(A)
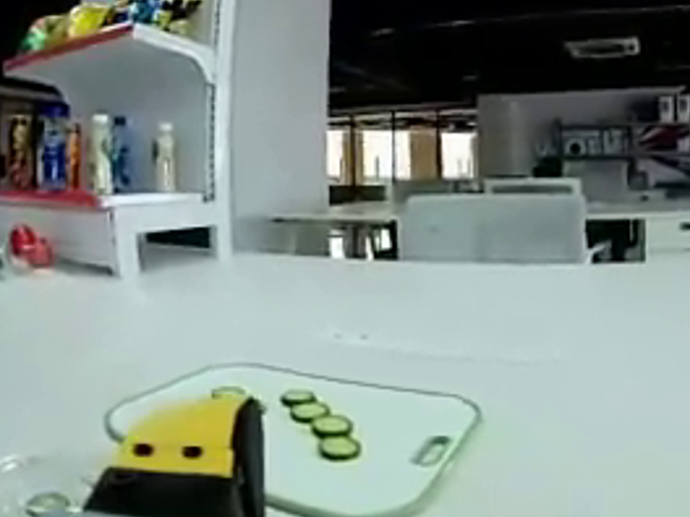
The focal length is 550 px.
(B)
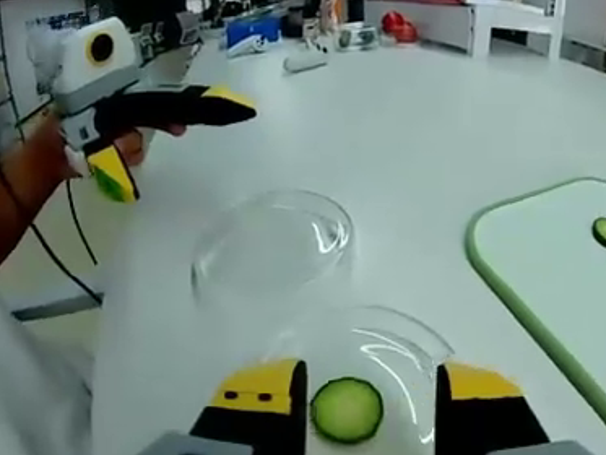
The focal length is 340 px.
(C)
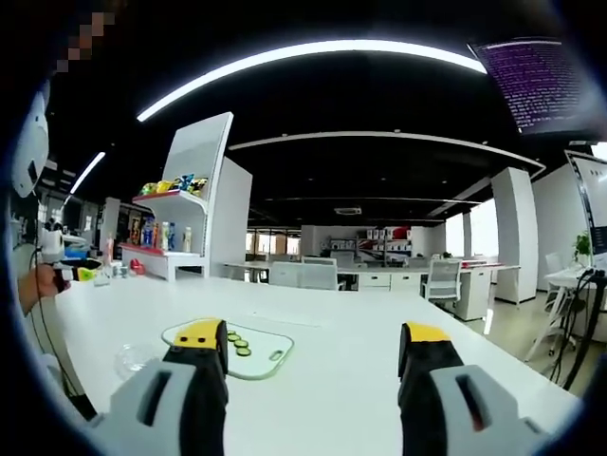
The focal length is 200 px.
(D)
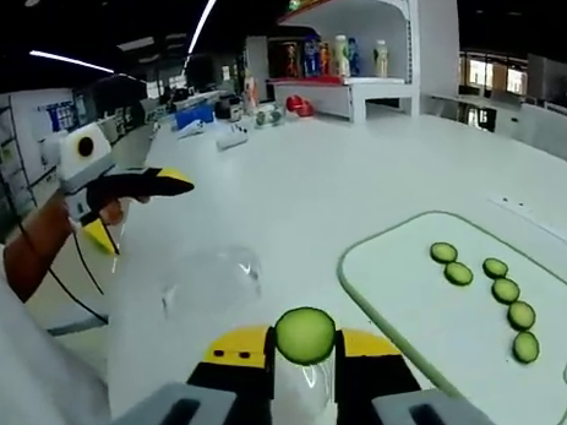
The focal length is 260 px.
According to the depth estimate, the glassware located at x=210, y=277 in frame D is 27.3 cm from the camera.
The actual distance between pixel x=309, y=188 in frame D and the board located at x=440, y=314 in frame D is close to 30.0 cm.
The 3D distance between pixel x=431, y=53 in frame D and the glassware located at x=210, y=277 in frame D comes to 309.2 cm.
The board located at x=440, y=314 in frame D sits 18.2 cm from the camera.
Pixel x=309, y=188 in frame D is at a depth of 43.6 cm.
